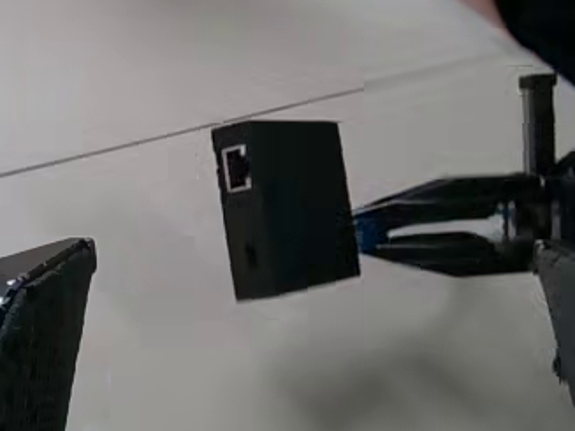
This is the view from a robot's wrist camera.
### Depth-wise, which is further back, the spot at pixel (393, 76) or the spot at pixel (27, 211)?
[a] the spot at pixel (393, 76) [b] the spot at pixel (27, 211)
a

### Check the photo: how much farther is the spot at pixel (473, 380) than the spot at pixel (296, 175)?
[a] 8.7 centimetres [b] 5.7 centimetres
a

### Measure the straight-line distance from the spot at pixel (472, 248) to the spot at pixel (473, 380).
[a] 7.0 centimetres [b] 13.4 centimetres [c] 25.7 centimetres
a

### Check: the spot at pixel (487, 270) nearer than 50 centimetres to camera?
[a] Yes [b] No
a

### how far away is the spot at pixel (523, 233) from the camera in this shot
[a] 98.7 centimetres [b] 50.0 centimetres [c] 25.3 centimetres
c

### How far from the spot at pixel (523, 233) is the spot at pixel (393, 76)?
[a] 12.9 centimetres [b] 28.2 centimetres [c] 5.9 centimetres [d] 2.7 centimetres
b

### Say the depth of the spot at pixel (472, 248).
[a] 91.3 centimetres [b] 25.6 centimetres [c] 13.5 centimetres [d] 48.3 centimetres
b

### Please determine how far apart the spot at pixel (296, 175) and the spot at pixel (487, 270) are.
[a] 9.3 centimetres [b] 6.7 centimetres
a

